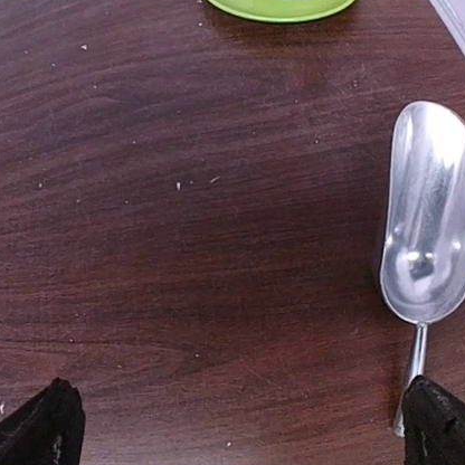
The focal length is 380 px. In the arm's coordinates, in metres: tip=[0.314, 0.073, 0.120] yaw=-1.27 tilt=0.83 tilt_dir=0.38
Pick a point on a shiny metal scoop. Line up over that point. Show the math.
Shiny metal scoop: pixel (436, 189)
Going straight down, the gripper lands at: (258, 382)
Gap right in the picture ≈ 0.098 m
Gap up in the picture ≈ 0.089 m
Picture right, in the arm's axes = (cos(yaw), sin(yaw)) = (cos(-1.27), sin(-1.27)) = (0.296, -0.955)
Picture up, in the arm's axes = (-sin(yaw), cos(yaw)) = (0.955, 0.296)
Move = gap right × picture right + gap up × picture up = 0.098 × (0.296, -0.955) + 0.089 × (0.955, 0.296) = (0.114, -0.067) m
New position = tip + move = (0.314, 0.073) + (0.114, -0.067) = (0.428, 0.006) m
Length of the move = √(0.114² + (-0.067)²) = 0.132 m
Lined up to begin with (within 0.02 m)? 0.132 ≥ 0.02, so no
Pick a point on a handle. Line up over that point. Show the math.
Handle: pixel (416, 364)
Going straight down, the gripper lands at: (258, 382)
Gap right in the picture ≈ 0.087 m
Gap up in the picture ≈ 0.002 m
Picture right, in the arm's axes = (cos(yaw), sin(yaw)) = (cos(-1.27), sin(-1.27)) = (0.296, -0.955)
Picture up, in the arm's axes = (-sin(yaw), cos(yaw)) = (0.955, 0.296)
Move = gap right × picture right + gap up × picture up = 0.087 × (0.296, -0.955) + 0.002 × (0.955, 0.296) = (0.028, -0.082) m
New position = tip + move = (0.314, 0.073) + (0.028, -0.082) = (0.342, -0.009) m
Length of the move = √(0.028² + (-0.082)²) = 0.087 m
Lined up to begin with (within 0.02 m)? 0.087 ≥ 0.02, so no
